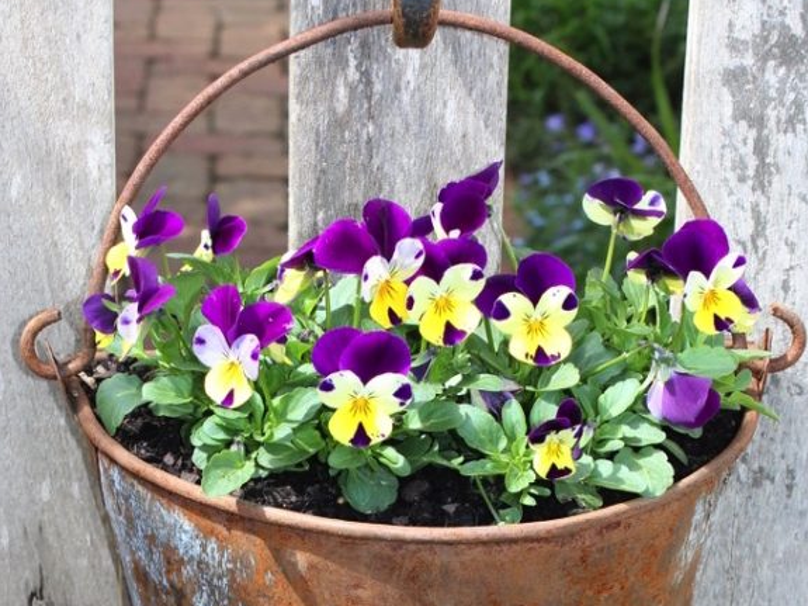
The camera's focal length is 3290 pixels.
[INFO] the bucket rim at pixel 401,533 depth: 1.13 m
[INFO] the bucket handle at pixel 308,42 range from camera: 1.19 m
